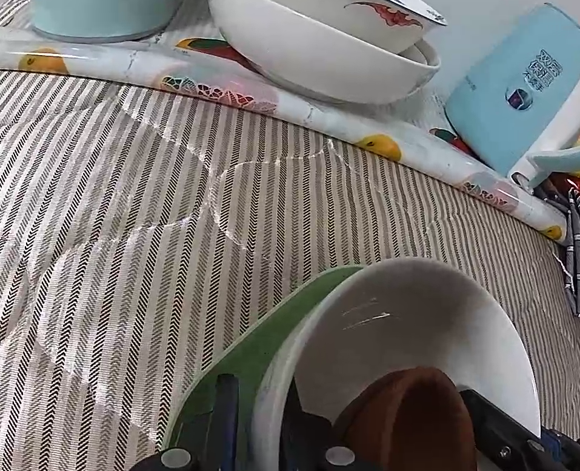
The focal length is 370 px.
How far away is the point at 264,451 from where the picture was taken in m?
0.075

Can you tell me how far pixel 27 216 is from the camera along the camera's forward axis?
151 millimetres

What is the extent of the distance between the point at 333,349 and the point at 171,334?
0.234ft

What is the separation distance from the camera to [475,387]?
0.135 meters

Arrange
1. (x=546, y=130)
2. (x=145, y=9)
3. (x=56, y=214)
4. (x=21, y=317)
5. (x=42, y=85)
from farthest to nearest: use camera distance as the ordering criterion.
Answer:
1. (x=546, y=130)
2. (x=145, y=9)
3. (x=42, y=85)
4. (x=56, y=214)
5. (x=21, y=317)

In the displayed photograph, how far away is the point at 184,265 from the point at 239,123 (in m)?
0.112

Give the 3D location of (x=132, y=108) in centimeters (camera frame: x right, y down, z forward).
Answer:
(-9.6, -8.3, 21.1)

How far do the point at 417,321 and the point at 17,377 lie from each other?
6.45 inches

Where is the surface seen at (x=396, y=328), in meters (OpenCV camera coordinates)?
(0.042, 0.035, 0.137)

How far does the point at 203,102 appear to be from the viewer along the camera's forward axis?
236 mm

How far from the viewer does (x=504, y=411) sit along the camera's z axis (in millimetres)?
123

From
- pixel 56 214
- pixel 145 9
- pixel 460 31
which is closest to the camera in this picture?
pixel 56 214

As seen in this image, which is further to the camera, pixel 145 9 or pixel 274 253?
pixel 145 9

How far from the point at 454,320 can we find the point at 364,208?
0.116 m

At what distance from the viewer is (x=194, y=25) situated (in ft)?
0.957

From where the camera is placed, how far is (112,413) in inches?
4.85

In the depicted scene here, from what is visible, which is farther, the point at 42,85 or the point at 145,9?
the point at 145,9

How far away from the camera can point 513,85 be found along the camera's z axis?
0.297m

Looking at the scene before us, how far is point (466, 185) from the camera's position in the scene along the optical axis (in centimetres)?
29.2

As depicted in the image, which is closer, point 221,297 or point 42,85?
point 221,297

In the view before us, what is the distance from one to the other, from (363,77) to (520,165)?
21.0cm

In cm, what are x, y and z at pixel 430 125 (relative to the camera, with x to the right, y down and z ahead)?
(14.5, -11.6, 35.4)

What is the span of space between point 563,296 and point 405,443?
1.071ft
